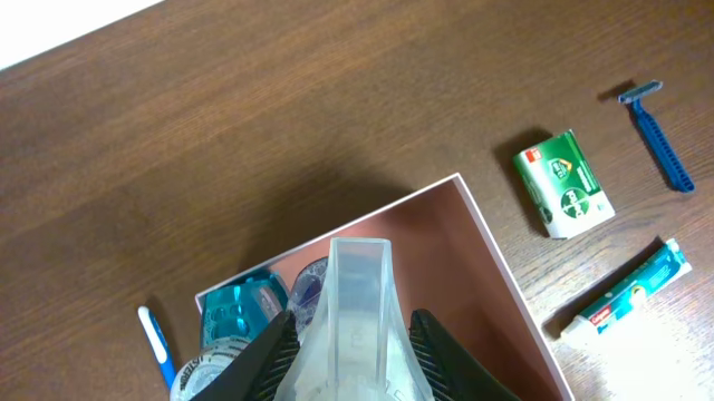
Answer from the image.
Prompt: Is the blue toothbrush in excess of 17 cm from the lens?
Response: Yes.

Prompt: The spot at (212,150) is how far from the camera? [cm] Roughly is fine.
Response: 33 cm.

